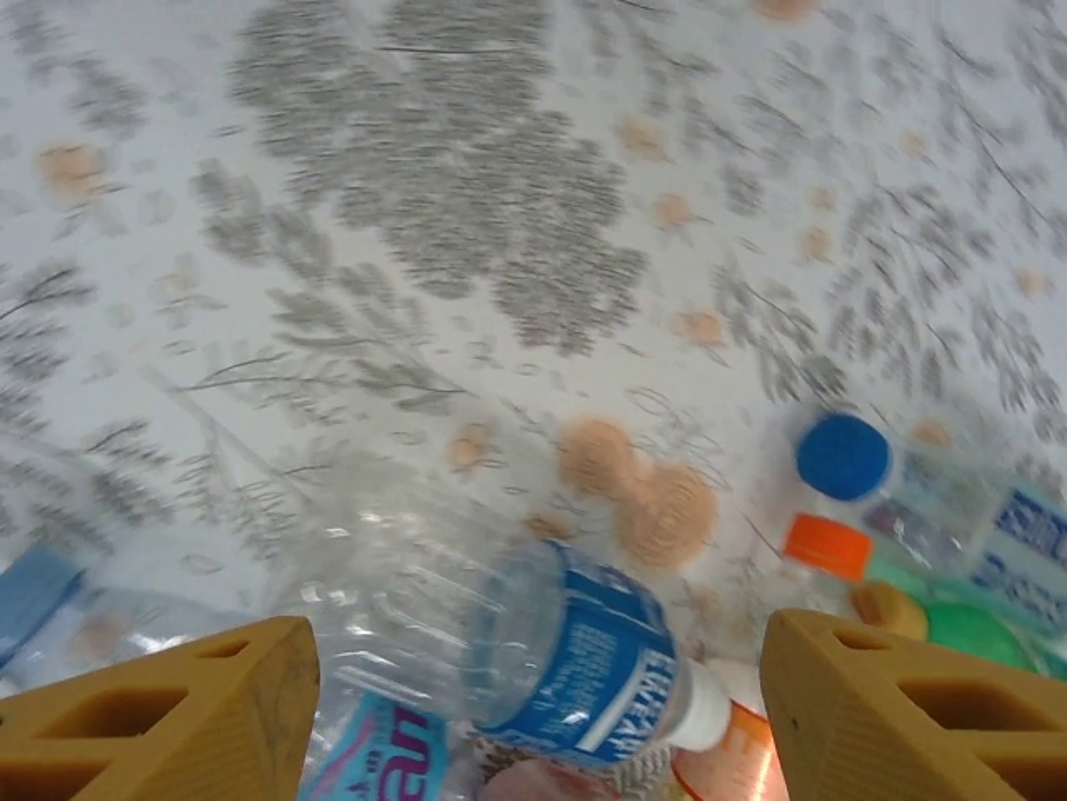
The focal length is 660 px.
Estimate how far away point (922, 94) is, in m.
0.28
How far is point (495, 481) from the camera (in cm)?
24.1
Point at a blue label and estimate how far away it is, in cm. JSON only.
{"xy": [594, 710], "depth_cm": 19.1}
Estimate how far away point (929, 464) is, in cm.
25.2
